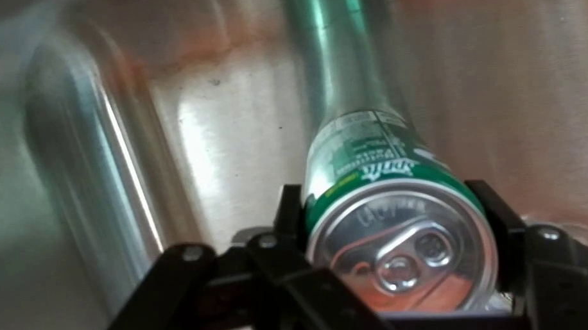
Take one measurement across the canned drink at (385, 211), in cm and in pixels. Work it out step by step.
Real size ≈ 4.9 cm
Edges: (305, 215), (481, 207)
Size in pixels = √((481 − 305)² + (215 − 207)²) = 176 px
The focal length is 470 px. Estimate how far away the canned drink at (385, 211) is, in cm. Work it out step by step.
Depth = focal length × real size ÷ size in pixels = 470 × 4.9 ÷ 176 = 13.1 cm
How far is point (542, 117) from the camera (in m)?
0.228
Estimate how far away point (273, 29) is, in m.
0.226
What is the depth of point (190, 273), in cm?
10.8
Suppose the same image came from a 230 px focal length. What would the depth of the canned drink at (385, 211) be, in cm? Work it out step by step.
Depth = focal length × real size ÷ size in pixels = 230 × 4.9 ÷ 176 = 6.4 cm
